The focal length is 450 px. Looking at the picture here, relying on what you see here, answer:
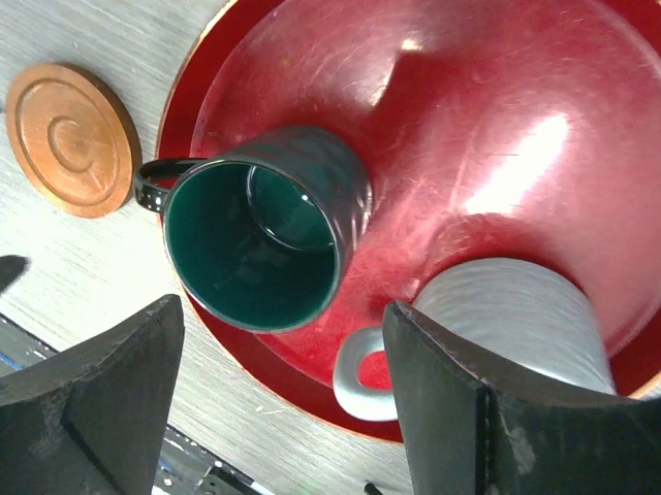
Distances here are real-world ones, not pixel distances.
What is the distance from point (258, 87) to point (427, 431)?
21.1 centimetres

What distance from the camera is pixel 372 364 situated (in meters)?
0.319

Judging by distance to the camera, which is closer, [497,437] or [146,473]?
[497,437]

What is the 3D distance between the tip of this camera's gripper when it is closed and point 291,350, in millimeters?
197

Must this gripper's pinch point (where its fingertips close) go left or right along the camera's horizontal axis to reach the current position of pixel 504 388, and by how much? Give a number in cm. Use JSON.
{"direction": "right", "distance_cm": 4.5}

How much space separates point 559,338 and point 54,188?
1.122ft

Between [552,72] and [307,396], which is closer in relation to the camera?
[552,72]

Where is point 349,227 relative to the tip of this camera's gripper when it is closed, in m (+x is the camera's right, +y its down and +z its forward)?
(0.025, -0.029, 0.055)

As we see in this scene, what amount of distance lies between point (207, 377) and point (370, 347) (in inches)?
7.12

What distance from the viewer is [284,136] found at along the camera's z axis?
0.219 metres

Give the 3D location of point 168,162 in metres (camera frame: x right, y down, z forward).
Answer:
(-0.086, -0.045, 0.230)

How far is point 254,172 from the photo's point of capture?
269mm

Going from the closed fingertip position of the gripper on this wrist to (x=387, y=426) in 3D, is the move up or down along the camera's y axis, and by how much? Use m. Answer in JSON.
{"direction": "down", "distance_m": 0.102}

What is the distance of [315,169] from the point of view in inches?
7.74

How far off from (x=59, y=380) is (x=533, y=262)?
24.3 centimetres

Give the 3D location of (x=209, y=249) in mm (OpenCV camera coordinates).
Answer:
(-64, 1, 232)

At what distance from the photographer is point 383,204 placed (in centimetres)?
26.6

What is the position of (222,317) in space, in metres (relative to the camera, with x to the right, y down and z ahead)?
(-0.054, 0.035, 0.219)

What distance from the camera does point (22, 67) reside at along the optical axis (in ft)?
0.961

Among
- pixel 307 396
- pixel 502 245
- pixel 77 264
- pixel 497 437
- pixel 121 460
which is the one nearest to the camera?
pixel 497 437

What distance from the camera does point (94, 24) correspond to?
0.871ft

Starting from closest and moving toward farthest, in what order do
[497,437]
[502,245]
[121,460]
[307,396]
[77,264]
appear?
[497,437] < [121,460] < [502,245] < [307,396] < [77,264]

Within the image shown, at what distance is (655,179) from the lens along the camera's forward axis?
0.224 m

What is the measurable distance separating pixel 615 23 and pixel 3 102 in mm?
380

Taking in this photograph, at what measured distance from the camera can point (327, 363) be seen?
331mm

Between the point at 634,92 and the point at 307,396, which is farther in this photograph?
the point at 307,396

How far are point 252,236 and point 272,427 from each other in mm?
201
